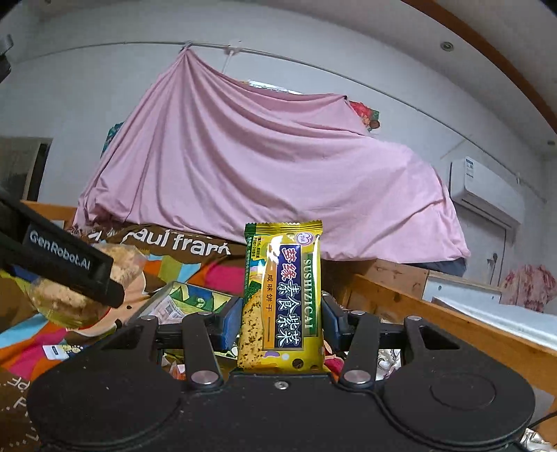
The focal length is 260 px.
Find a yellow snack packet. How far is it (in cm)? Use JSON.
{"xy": [281, 336], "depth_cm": 11.6}
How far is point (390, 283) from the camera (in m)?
0.685
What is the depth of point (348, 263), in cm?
95.1
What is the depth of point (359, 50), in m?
1.286
